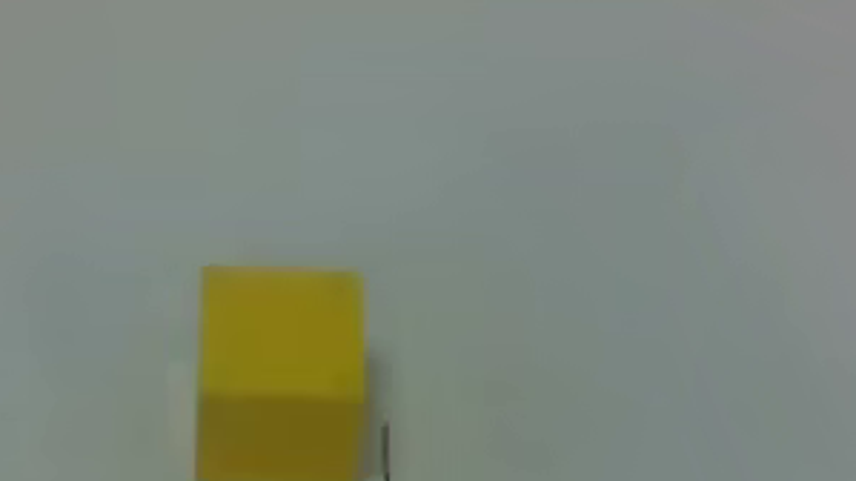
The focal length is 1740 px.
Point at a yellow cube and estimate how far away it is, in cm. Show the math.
Location: (279, 327)
Edge pixels: (201, 377), (364, 382)
Apparent span = sqrt((364 - 201)^2 + (382 - 377)^2) = 163 px
Actual span ≈ 3.9 cm
Distance from the camera = focal length * actual span / apparent span = 1740 * 3.9 / 163 = 41.6 cm
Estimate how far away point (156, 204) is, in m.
0.506
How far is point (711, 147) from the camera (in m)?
0.544
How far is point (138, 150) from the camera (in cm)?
51.9
